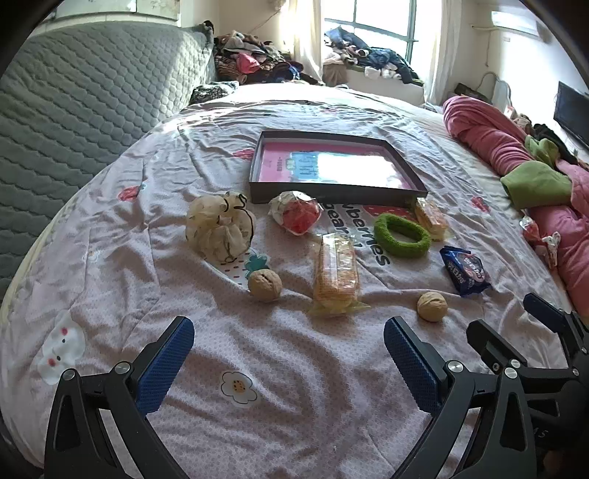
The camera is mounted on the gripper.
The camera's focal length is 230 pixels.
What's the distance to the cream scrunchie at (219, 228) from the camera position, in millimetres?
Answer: It's roughly 256 mm from the lens.
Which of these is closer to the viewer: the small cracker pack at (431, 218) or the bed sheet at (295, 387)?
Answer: The bed sheet, by the look of it.
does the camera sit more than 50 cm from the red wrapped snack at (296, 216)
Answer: Nope
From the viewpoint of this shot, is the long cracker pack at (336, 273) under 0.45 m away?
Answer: Yep
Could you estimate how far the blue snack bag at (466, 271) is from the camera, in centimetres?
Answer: Estimated at 21.6 cm.
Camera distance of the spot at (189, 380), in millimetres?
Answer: Roughly 156 mm.
